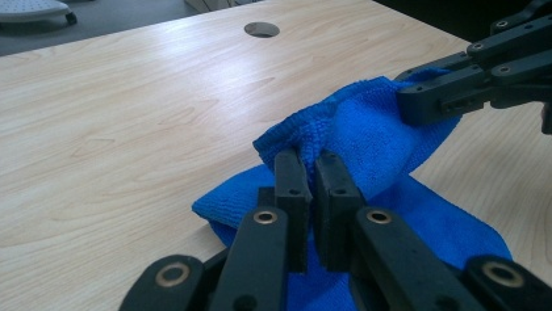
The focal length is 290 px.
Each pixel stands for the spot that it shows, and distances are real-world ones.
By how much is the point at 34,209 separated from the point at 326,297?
195mm

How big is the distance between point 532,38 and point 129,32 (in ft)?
1.302

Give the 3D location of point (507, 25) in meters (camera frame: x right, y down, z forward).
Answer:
(0.133, -0.075, 0.163)

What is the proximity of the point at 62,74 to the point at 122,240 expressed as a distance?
0.215 m

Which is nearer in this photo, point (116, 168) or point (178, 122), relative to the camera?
point (116, 168)

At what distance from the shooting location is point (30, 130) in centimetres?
23.5

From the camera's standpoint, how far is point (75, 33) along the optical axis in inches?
57.60

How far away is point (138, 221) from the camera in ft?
0.620

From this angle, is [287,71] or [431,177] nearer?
[431,177]

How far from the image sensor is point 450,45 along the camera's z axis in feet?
1.361

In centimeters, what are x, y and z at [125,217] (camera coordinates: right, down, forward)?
(-10.1, 4.1, 19.0)

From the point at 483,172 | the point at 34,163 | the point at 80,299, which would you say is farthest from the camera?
the point at 483,172

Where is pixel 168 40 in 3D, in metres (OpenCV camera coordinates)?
(-0.134, -0.145, 0.356)

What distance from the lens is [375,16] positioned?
0.462 metres

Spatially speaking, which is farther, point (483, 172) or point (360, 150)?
point (483, 172)

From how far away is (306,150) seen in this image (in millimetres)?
89

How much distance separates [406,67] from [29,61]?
0.431 meters

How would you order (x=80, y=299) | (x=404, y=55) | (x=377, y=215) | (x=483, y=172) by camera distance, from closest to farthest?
(x=377, y=215) → (x=80, y=299) → (x=483, y=172) → (x=404, y=55)

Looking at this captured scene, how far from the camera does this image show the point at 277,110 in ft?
0.914

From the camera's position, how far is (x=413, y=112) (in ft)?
0.497

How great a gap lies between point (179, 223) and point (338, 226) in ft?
0.491

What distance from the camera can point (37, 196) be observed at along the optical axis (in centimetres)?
19.5

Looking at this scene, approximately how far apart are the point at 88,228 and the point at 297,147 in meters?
0.164
